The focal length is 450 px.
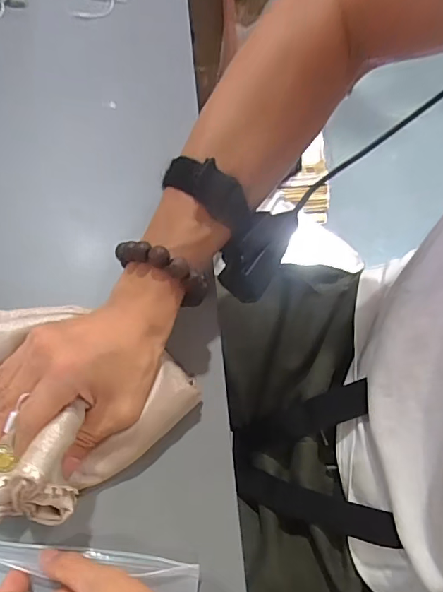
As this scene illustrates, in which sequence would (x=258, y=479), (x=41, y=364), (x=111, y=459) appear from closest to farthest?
(x=41, y=364) < (x=111, y=459) < (x=258, y=479)

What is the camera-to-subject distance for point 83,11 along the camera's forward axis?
505 mm

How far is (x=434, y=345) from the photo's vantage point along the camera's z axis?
1.153 ft

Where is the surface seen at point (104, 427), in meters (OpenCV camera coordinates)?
(-0.081, 0.092, 0.291)

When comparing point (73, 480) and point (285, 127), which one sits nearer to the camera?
point (73, 480)

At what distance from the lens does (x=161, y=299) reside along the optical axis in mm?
320

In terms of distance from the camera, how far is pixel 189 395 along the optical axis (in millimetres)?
330

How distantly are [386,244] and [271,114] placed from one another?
107.1 centimetres

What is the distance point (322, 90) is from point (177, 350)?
196 mm

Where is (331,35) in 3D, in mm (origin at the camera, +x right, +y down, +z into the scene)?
(59, -140, 331)

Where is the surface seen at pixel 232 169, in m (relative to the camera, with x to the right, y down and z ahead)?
(0.003, -0.075, 0.342)

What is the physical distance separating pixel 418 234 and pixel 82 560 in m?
1.289

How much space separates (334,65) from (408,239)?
109.3 cm

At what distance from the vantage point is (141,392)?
300mm

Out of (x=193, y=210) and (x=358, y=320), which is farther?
(x=358, y=320)

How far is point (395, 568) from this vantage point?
39.2 centimetres

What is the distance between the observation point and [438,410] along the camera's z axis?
354mm

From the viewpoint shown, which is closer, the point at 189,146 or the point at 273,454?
the point at 189,146

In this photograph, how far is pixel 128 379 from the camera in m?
0.294

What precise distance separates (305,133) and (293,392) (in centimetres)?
22.8

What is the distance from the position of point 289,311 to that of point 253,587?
279mm

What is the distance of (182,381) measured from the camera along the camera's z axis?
1.094 feet

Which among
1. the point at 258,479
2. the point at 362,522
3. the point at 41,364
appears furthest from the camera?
the point at 258,479
